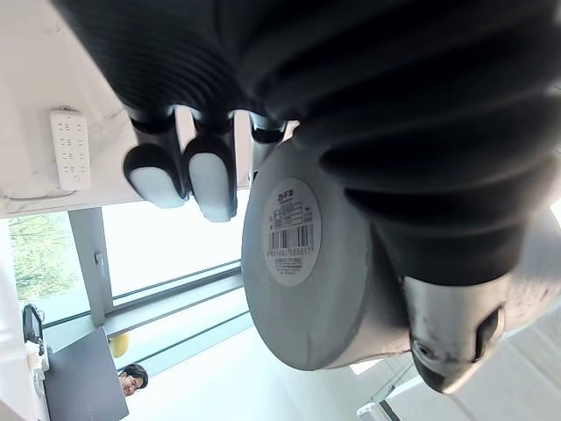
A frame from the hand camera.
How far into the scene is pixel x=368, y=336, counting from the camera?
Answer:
The depth is 8.1 cm.
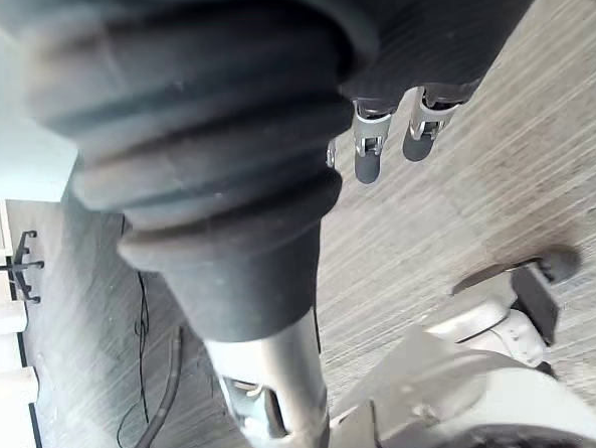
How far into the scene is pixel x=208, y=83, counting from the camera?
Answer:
The depth is 4.6 cm.
